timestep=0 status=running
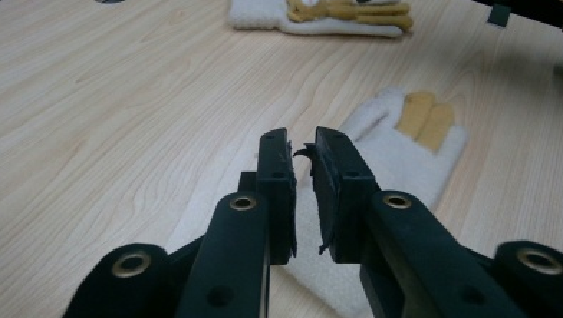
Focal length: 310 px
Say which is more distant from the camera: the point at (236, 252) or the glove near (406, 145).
the glove near (406, 145)

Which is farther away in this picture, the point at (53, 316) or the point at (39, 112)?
the point at (39, 112)

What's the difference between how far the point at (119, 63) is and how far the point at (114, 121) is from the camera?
4.2 cm

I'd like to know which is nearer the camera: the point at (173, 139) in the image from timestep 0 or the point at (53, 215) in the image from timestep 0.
the point at (53, 215) in the image from timestep 0

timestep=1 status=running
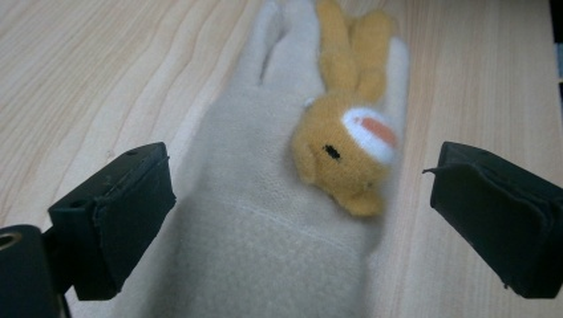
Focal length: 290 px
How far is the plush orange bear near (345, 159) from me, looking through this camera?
9.3 cm

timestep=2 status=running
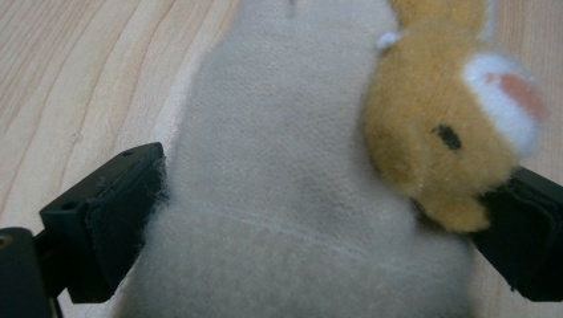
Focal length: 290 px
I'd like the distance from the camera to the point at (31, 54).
11.4 cm

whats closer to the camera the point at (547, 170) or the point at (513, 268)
the point at (513, 268)

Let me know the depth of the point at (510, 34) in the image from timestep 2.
12.1 cm

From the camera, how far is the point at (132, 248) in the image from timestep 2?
7.0 cm

